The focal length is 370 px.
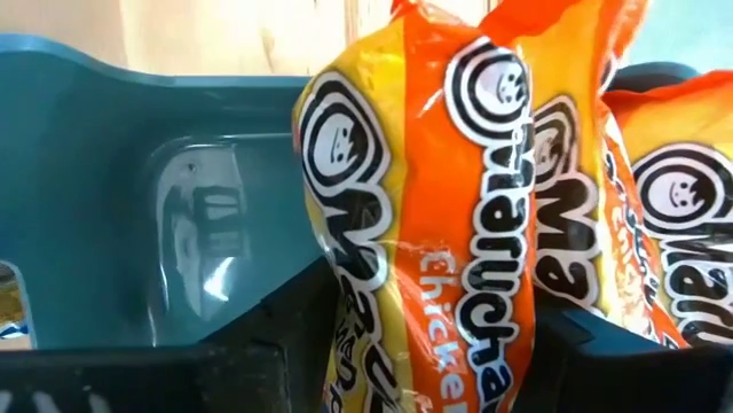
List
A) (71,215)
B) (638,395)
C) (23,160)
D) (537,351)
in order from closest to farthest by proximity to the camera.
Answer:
(638,395) < (537,351) < (23,160) < (71,215)

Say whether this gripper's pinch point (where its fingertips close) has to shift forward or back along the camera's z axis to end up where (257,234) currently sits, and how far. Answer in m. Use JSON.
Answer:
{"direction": "forward", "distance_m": 0.053}

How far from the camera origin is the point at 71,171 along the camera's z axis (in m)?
0.119

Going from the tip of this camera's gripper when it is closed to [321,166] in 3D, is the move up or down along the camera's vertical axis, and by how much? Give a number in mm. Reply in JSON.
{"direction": "up", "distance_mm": 26}

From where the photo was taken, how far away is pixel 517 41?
8.1 centimetres

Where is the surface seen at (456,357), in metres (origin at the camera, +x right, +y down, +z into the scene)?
(0.014, 0.026, 0.063)

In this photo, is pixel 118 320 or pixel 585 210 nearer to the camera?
pixel 585 210

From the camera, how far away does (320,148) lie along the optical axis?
6.6 cm

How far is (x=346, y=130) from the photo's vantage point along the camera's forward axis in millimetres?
63

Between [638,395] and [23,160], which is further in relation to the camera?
[23,160]

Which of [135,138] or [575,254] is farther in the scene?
[135,138]

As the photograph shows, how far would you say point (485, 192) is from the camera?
0.197ft

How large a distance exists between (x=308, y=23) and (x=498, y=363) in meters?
0.145

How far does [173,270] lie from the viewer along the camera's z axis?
0.523 feet

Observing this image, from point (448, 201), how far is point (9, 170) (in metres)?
0.117

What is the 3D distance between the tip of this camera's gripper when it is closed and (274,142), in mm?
85

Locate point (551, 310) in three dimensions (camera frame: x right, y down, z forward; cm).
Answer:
(3.4, 2.0, 7.1)

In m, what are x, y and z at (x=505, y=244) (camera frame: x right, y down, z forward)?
(0.022, 0.006, 0.062)

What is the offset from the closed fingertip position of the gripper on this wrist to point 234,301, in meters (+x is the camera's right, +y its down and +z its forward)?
(-0.073, 0.023, 0.056)

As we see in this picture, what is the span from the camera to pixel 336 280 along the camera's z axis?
3.48 inches

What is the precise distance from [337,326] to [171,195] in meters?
0.110

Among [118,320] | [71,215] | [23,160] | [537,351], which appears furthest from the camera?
[118,320]

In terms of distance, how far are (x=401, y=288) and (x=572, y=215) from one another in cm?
3.9

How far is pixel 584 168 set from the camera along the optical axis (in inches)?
2.86

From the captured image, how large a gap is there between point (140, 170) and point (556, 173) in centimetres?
15.1

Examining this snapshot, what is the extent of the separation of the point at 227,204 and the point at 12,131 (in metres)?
0.073

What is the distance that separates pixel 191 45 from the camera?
147 mm
